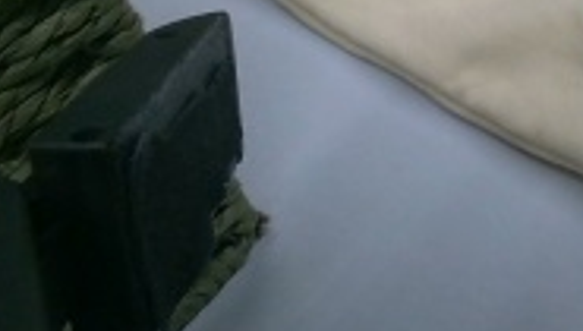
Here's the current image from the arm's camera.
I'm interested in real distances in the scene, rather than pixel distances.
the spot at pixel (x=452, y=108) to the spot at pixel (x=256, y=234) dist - 2.3 inches
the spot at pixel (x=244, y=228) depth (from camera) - 6.3 inches
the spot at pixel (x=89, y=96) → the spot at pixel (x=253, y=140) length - 4.0 inches
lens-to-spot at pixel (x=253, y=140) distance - 7.3 inches
